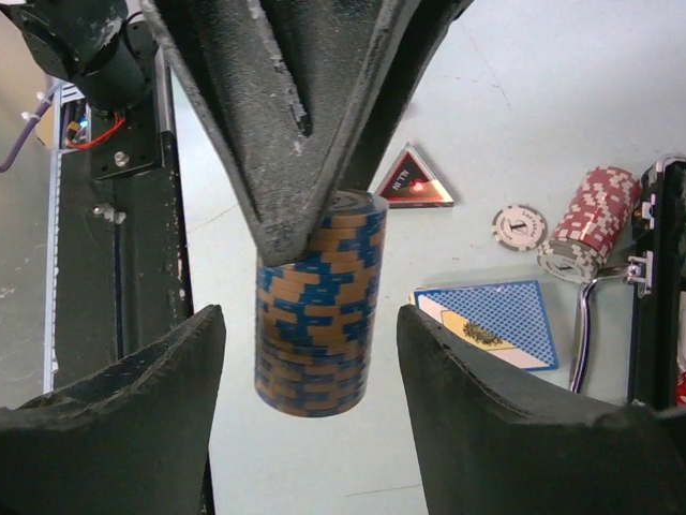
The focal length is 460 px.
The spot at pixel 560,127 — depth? 16.2 inches
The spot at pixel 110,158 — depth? 17.2 inches
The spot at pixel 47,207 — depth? 16.9 inches
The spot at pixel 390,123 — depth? 5.7 inches
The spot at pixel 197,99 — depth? 4.2 inches
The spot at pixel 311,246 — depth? 4.8 inches
